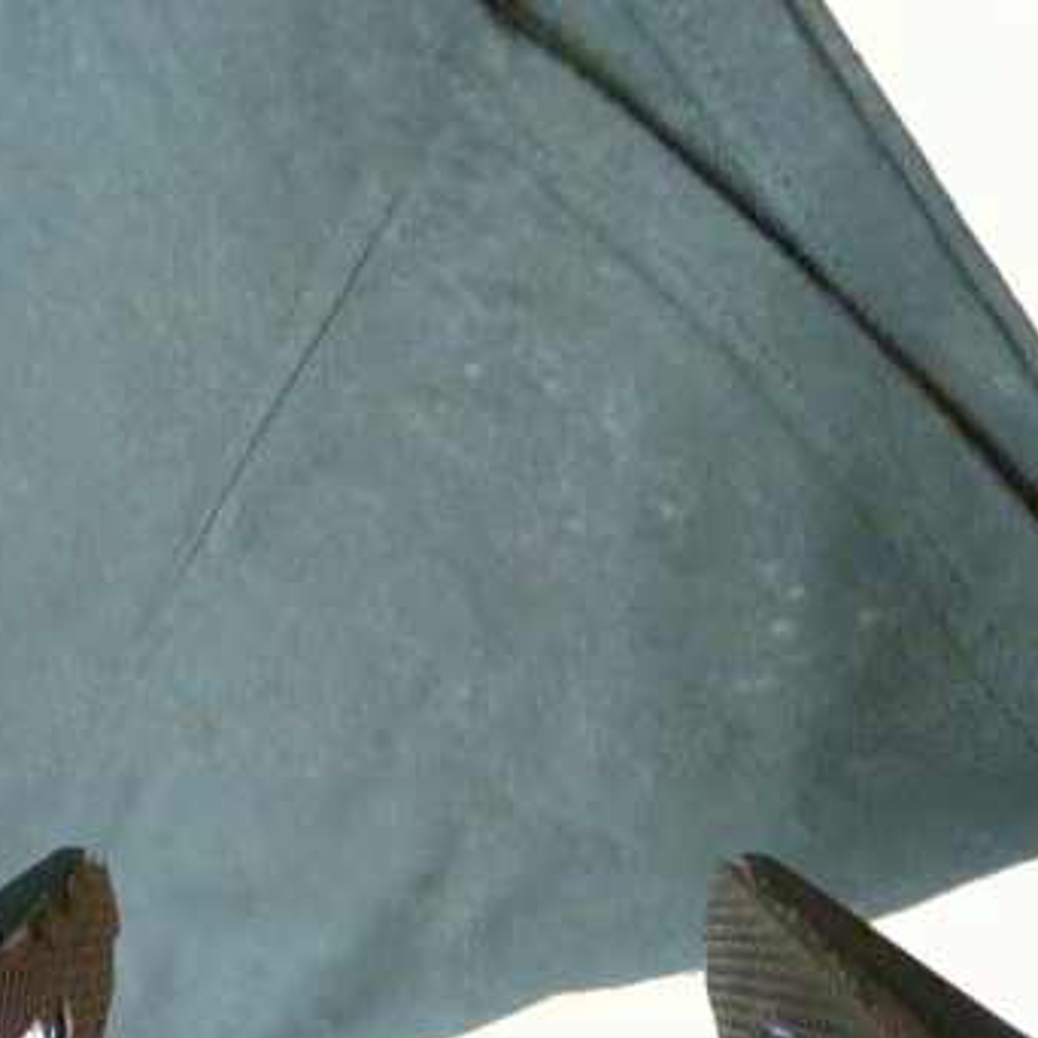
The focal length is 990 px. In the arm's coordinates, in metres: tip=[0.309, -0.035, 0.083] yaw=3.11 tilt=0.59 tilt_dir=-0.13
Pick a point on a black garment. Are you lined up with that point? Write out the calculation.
Black garment: at (371, 487)
Going straight down, the gripper lands at: (715, 583)
Offset right in the image ~ -0.073 m
Offset up in the image ~ 0.003 m
Image right, in the arm's axes = (cos(yaw), sin(yaw)) = (cos(3.11), sin(3.11)) = (-1.000, 0.032)
Image up, in the arm's axes = (-sin(yaw), cos(yaw)) = (-0.032, -1.000)
Move = offset right * image right + offset up * image up = -0.073 * (-1.000, 0.032) + 0.003 * (-0.032, -1.000) = (0.073, -0.005) m
Target = tip + move = (0.309, -0.035) + (0.073, -0.005) = (0.382, -0.040) m
Length of the move = sqrt(0.073**2 + (-0.005)**2) = 0.073 m
Lined up (within 0.02 m)? 0.073 >= 0.02, so no
